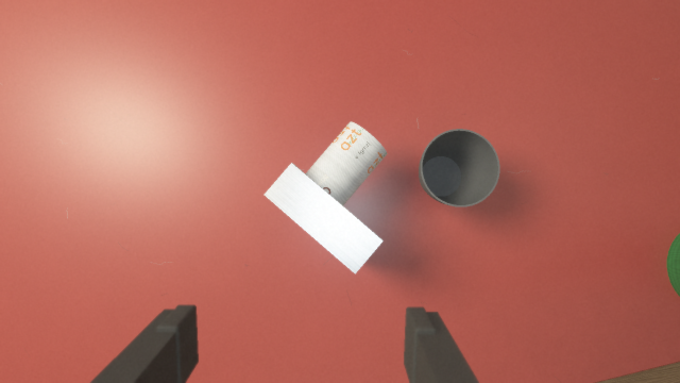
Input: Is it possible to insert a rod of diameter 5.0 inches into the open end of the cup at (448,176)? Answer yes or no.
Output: No.
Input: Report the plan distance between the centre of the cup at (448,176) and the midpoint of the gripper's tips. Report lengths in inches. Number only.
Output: 5.2
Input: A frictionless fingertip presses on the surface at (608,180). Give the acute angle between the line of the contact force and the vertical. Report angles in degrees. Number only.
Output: 0
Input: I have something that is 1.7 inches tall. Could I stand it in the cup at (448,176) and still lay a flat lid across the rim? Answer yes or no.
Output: Yes.
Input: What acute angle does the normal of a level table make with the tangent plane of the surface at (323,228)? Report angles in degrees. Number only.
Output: 90
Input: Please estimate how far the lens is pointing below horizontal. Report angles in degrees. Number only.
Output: 86
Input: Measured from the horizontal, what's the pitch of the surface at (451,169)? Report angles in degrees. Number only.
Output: 0
